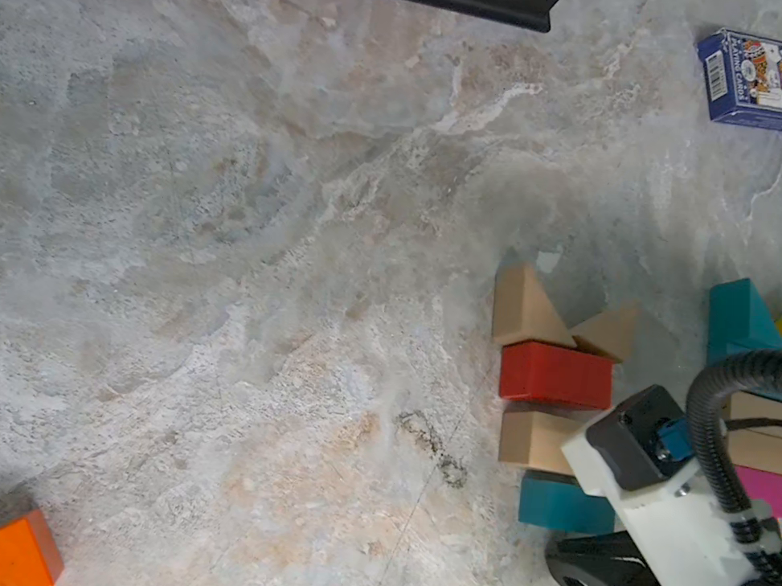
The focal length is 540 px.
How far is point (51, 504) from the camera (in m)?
0.24
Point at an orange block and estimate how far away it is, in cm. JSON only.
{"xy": [4, 567], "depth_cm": 20.9}
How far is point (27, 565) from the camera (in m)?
0.21
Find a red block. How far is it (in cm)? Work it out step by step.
Position in the image: (555, 375)
Opposite edges: (502, 368), (611, 381)
Span in the image = √((611 - 502)² + (381 - 368)²) = 110 px
True span ≈ 6.5 cm
Depth = focal length · true span / span in the image = 540 · 6.5 / 110 = 31.9 cm
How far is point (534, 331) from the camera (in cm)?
30.7
